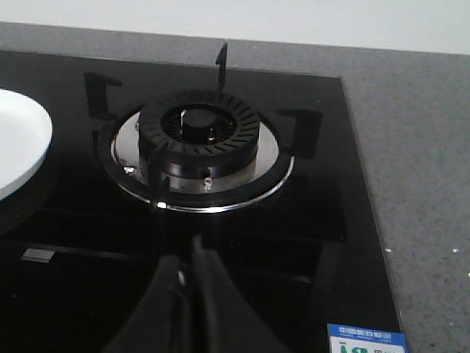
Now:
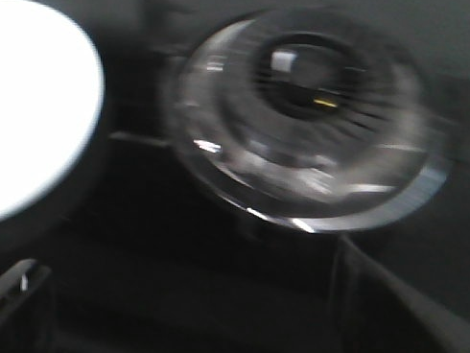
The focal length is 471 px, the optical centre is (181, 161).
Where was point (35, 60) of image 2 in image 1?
[4, 124]
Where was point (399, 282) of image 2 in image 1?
on the gripper
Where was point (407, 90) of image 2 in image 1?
[261, 129]
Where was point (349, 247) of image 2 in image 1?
[228, 224]
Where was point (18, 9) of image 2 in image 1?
out of view
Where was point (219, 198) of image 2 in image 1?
[137, 200]
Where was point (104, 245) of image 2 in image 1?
[48, 229]
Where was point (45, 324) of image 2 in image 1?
on the gripper
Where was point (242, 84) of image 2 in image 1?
[153, 126]
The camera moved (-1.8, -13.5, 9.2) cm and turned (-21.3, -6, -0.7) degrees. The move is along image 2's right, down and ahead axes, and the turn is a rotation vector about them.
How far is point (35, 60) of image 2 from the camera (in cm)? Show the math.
In image 1: (4, 124)
Lens distortion: small
With the camera's turn undone = (4, 124) rotated by (21.3, 6, 0.7) degrees = (45, -64)
Shift in y = -64 - 60 = -124 px
Pixels from centre = -64 - 161 = -225 px
Depth = (focal length * move down - pixels from centre * move ahead) / shift = (471 * (-13.5) - (-225) * 9.2) / (-124) = (-6358.5 - (-2070)) / (-124) = -4288.5 / (-124) = 34.6 cm
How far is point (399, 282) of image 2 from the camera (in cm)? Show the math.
In image 1: it moves with the camera, so can't triangulate
Estimated depth: about 9.5 cm
